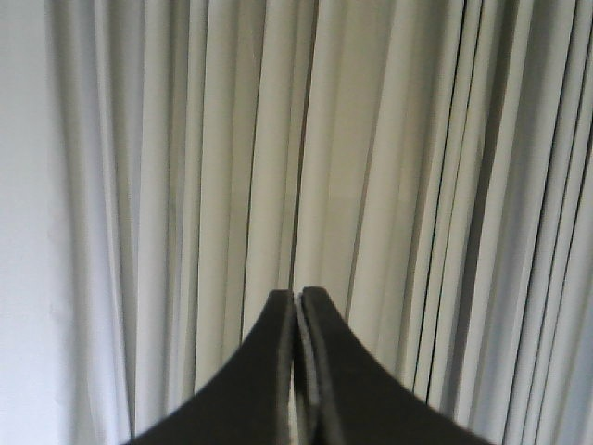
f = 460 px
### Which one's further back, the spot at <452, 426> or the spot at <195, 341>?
The spot at <195, 341>

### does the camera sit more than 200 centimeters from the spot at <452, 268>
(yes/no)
No

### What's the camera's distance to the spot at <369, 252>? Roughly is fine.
104 centimeters

